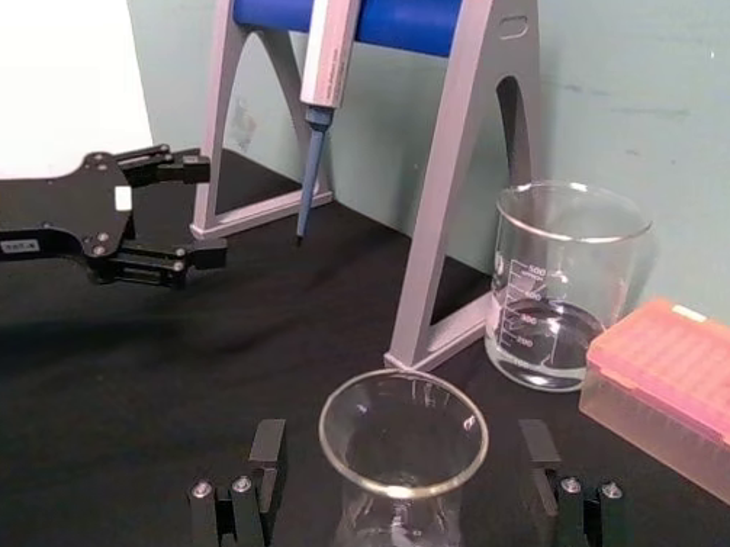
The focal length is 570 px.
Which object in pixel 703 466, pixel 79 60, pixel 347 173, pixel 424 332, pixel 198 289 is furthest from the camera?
pixel 79 60

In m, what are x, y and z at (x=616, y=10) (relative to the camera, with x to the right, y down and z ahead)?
(0.160, -0.167, 0.354)

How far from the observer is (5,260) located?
12.64 inches

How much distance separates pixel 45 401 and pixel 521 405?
30.7 centimetres

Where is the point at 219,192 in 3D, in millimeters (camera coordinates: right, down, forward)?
(-174, -98, 685)

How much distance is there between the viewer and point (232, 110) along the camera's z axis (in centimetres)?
77.9

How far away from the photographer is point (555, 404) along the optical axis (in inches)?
14.62

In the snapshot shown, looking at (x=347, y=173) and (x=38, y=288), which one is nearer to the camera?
(x=38, y=288)

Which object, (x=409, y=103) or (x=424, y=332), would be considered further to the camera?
(x=409, y=103)

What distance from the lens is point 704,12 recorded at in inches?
12.46

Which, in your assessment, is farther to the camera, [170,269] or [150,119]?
[150,119]

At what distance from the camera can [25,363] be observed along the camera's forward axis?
40.5 centimetres

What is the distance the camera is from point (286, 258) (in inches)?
21.20

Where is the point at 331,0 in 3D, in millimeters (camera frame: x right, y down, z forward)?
(-22, -178, 366)

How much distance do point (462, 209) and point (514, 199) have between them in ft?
0.409

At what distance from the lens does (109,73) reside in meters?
0.973

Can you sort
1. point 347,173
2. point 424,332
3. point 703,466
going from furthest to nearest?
point 347,173, point 424,332, point 703,466

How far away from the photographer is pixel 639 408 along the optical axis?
0.329 m

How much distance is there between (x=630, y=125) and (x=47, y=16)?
898 mm

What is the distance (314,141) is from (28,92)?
73.6 centimetres

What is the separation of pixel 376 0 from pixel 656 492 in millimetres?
342

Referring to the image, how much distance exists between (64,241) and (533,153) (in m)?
0.300

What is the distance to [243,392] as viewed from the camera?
0.379 metres
